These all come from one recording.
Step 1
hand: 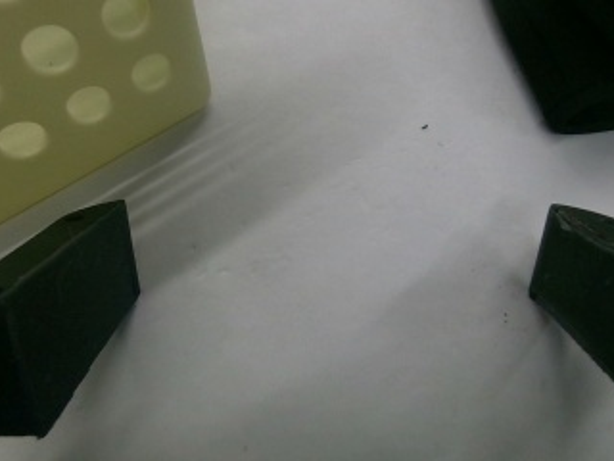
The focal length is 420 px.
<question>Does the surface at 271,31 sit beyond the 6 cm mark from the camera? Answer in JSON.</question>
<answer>{"answer": true}</answer>
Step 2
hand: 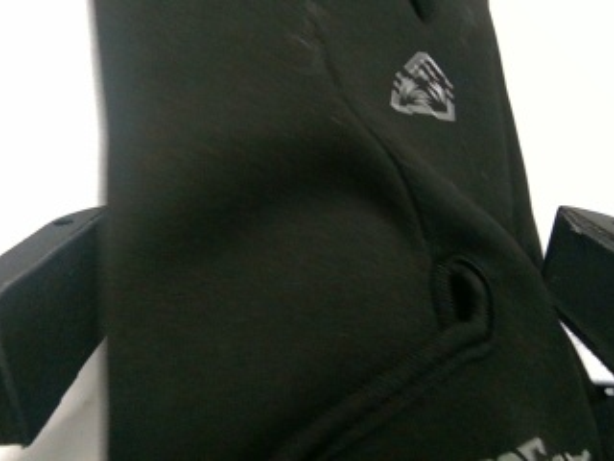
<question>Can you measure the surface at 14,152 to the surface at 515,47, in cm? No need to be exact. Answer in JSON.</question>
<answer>{"answer_cm": 14}</answer>
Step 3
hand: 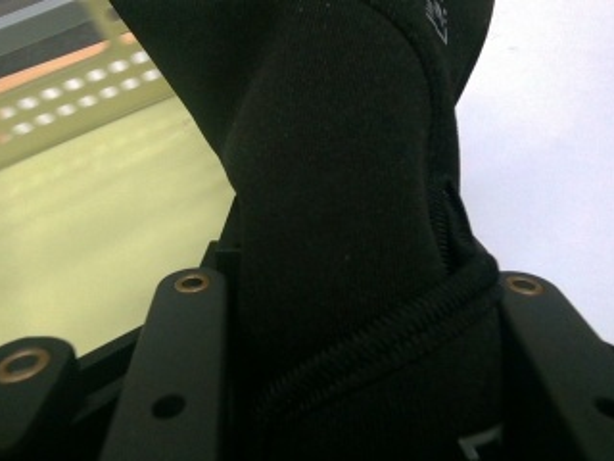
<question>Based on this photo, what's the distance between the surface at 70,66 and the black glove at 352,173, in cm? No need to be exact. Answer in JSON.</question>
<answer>{"answer_cm": 25}</answer>
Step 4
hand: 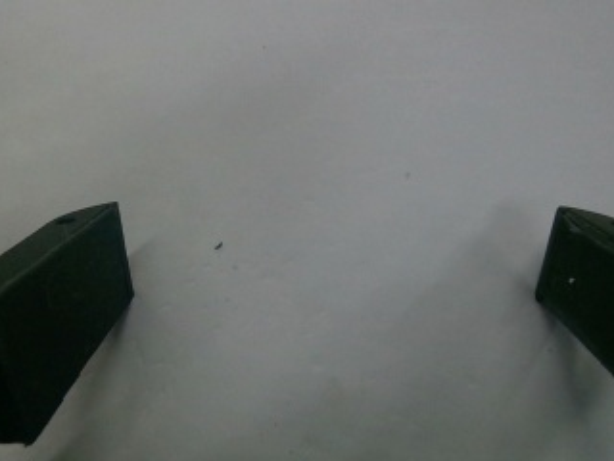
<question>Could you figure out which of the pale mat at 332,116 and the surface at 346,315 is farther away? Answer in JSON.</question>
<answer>{"answer": "pale mat at 332,116"}</answer>
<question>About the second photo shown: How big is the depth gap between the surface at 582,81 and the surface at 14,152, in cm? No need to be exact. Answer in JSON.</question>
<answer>{"answer_cm": 2}</answer>
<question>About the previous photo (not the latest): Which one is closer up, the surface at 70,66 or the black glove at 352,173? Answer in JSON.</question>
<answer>{"answer": "black glove at 352,173"}</answer>
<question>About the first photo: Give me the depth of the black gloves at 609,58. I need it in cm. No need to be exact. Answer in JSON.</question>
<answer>{"answer_cm": 10}</answer>
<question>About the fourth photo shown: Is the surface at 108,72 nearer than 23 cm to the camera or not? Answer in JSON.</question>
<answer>{"answer": true}</answer>
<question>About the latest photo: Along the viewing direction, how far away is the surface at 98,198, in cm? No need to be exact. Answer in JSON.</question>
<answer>{"answer_cm": 10}</answer>
